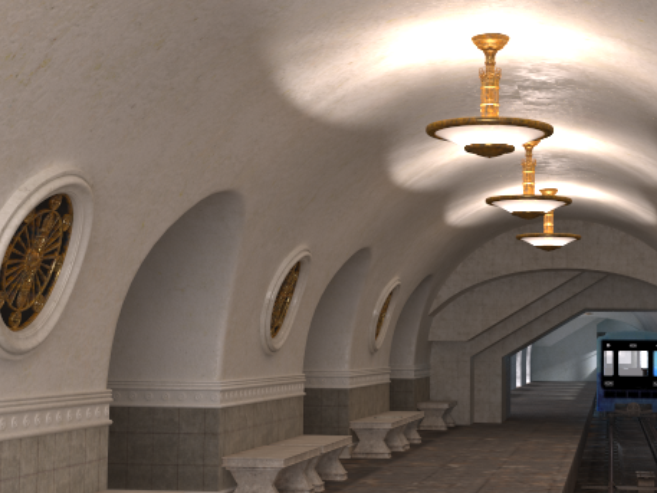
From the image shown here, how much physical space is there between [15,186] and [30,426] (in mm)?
1704

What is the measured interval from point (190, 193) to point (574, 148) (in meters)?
6.64

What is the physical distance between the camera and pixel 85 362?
9122 millimetres

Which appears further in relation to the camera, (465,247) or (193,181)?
(465,247)

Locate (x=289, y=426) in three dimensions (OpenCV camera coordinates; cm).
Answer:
(-44, 206, 1473)

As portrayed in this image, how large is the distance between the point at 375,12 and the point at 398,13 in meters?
0.24

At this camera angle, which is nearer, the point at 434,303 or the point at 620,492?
the point at 620,492

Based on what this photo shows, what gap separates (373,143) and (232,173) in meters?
2.59

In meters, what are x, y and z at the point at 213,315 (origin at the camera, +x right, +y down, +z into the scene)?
(-1.07, 0.65, 12.20)

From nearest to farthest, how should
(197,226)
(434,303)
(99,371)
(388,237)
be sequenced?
(99,371) → (197,226) → (388,237) → (434,303)

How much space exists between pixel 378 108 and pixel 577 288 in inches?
578

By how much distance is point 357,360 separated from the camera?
60.8 feet

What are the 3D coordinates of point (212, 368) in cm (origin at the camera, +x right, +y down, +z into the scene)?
(-109, 116, 1221)

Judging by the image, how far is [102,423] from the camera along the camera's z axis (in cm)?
939

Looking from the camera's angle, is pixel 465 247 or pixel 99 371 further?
pixel 465 247

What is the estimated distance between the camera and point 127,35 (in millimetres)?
7385

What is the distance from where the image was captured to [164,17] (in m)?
7.51

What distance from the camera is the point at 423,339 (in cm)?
2469

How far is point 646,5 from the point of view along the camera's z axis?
26.6 ft

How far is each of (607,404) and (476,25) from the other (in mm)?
29216

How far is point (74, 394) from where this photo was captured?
351 inches

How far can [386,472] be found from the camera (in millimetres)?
15908

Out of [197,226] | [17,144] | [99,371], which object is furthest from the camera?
[197,226]
